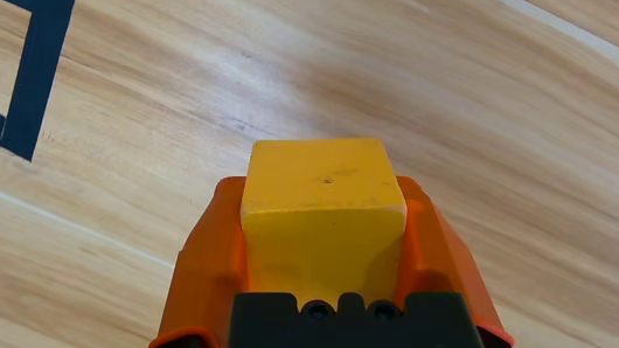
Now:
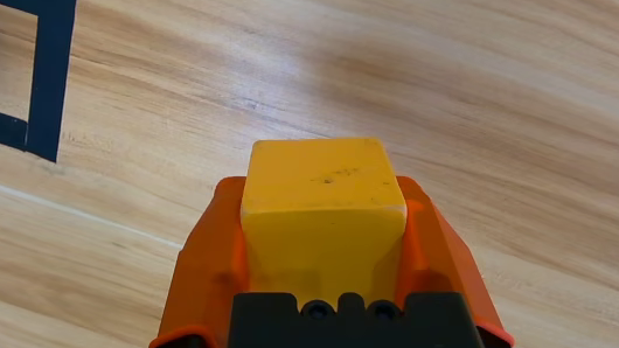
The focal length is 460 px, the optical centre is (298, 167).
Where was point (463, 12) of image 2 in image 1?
[452, 62]
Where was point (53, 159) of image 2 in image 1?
[28, 157]
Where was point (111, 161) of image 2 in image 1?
[90, 166]
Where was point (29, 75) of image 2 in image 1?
[14, 70]
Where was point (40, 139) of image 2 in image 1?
[17, 136]
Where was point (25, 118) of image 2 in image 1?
[3, 113]
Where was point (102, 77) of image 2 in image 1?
[91, 81]
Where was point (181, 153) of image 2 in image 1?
[163, 165]
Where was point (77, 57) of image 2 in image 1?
[68, 59]
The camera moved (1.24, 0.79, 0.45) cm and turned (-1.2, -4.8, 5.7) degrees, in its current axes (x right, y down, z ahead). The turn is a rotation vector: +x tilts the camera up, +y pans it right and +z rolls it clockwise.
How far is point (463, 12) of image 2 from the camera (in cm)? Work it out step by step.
Match in image 1: (452, 62)
Lens distortion: small
Without the rotation = (452, 62) rotated by (1.2, 4.8, -5.7) degrees = (485, 31)
Parallax in x = 485 - 463 = 22 px
Pixels from centre = 485 - 298 = 187 px
Depth = (focal length × move right - pixels from centre × move ahead) / parallax = (460 × 1.24 - 187 × 0.45) / 22 = (570.4 - 84.15) / 22 = 486.25 / 22 = 22.1 cm
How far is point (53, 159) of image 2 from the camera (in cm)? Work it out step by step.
Match in image 1: (28, 157)
Lens distortion: small
Without the rotation = (28, 157) rotated by (1.2, 4.8, -5.7) degrees = (77, 172)
Parallax in x = 77 - 53 = 24 px
Pixels from centre = 77 - 298 = -221 px
Depth = (focal length × move right - pixels from centre × move ahead) / parallax = (460 × 1.24 - (-221) × 0.45) / 24 = (570.4 - (-99.45)) / 24 = 669.85 / 24 = 27.9 cm
